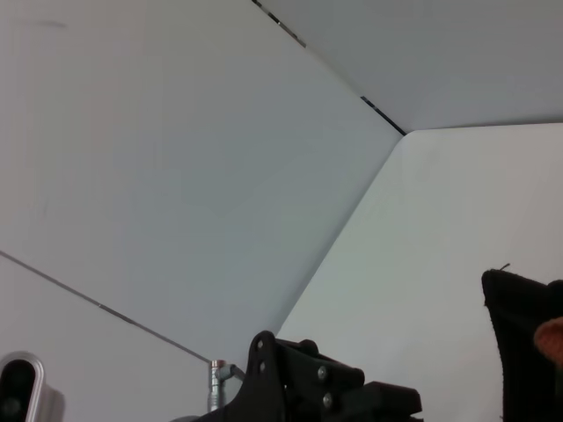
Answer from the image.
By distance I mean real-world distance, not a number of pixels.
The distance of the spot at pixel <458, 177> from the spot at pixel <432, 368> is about 23.3 cm.
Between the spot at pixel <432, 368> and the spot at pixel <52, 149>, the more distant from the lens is the spot at pixel <52, 149>.
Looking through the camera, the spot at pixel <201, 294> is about 67.5 cm away.
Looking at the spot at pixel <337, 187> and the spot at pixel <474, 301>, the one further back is the spot at pixel <337, 187>.
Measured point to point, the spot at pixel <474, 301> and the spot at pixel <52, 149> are 45.9 cm apart.
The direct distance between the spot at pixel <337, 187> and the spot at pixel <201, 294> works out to 23.7 cm.
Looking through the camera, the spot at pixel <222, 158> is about 66.4 cm away.
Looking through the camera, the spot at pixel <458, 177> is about 61.1 cm away.
